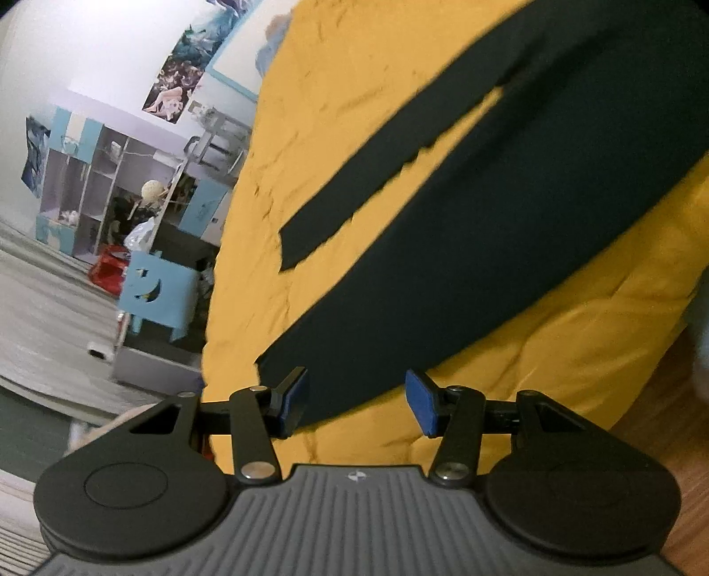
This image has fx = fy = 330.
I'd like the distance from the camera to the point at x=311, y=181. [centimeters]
49 cm
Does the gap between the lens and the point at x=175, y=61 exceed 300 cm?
No
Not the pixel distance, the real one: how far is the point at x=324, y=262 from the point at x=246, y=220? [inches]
13 in
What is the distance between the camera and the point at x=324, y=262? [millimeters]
353 mm
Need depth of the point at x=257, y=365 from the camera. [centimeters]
35 cm
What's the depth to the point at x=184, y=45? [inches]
53 in
